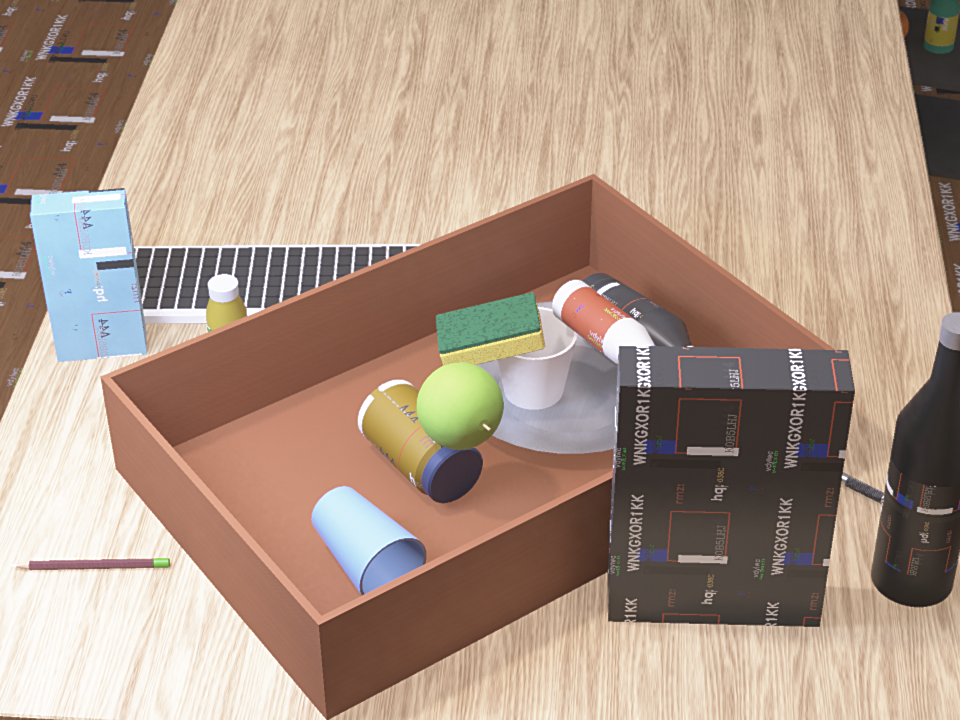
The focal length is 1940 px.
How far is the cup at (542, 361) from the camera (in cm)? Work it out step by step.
True span ≈ 9.7 cm
Edge pixels: (511, 402), (568, 328)
Apparent span = √((568 - 511)² + (402 - 328)²) = 93 px
Depth = focal length × true span / apparent span = 1940 × 9.7 / 93 = 202.3 cm
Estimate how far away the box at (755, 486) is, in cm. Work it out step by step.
True span ≈ 19.4 cm
Edge pixels: (612, 482), (839, 489)
Apparent span = √((839 - 612)² + (489 - 482)²) = 227 px
Depth = focal length × true span / apparent span = 1940 × 19.4 / 227 = 165.8 cm
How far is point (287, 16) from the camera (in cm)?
265.1
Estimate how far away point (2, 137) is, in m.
3.65
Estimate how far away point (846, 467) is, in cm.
192.9
